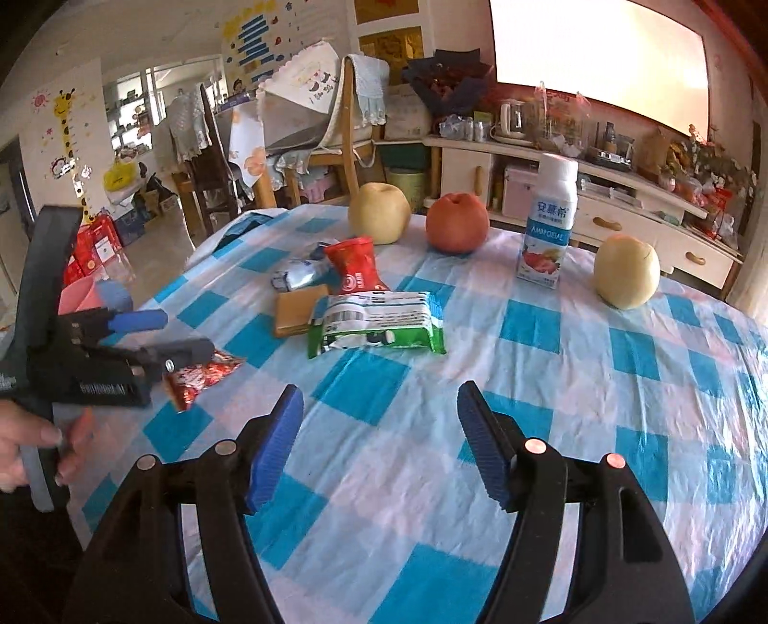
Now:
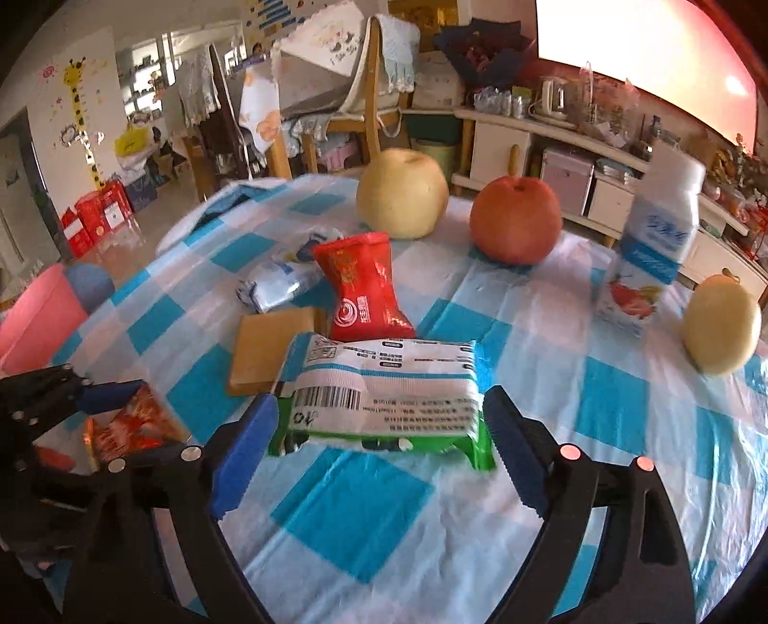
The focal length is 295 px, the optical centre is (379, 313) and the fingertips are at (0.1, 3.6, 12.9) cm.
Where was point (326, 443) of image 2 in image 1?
[345, 344]
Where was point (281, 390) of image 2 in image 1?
[314, 322]
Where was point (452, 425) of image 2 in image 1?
[415, 323]
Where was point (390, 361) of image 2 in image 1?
[377, 300]
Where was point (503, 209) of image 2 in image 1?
[445, 216]
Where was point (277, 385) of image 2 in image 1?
[311, 321]
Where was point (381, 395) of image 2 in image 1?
[374, 314]
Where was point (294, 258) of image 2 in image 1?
[308, 258]
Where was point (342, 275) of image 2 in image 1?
[345, 261]
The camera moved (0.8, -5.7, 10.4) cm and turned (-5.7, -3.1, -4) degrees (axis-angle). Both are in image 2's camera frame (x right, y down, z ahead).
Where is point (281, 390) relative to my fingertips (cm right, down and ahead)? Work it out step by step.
In image 1: (314, 322)
Lens distortion: small
Without the rotation = (314, 322) rotated by (5.7, 3.1, 4) degrees = (331, 289)
Disparity in y = 289 - 390 = -101 px
Pixels from centre = 289 - 313 = -24 px
Depth = (focal length · move down - pixels from centre · move ahead) / disparity = (295 · (-5.7) - (-24) · 10.4) / (-101) = (-1681.5 - (-249.6)) / (-101) = -1431.9 / (-101) = 14.2 cm
Right of the camera ≈ -5.0 cm
Down from the camera ≈ 4.0 cm
Offset = (right, down, depth) - fingertips = (-5.0, 4.0, 14.2) - (0.1, 3.6, 12.9) = (-5.1, 0.4, 1.3) cm
Would the fingertips close on that exact spot? no
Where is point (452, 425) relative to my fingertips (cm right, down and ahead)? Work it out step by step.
In image 1: (415, 323)
Lens distortion: small
Without the rotation = (415, 323) rotated by (5.7, 3.1, 4) degrees = (432, 297)
Disparity in y = 297 - 425 = -128 px
Pixels from centre = 297 - 313 = -16 px
Depth = (focal length · move down - pixels from centre · move ahead) / disparity = (295 · (-5.7) - (-16) · 10.4) / (-128) = (-1681.5 - (-166.4)) / (-128) = -1515.1 / (-128) = 11.8 cm
Right of the camera ≈ 3.1 cm
Down from the camera ≈ 4.8 cm
Offset = (right, down, depth) - fingertips = (3.1, 4.8, 11.8) - (0.1, 3.6, 12.9) = (3.0, 1.2, -1.1) cm
Would the fingertips close on that exact spot? maybe
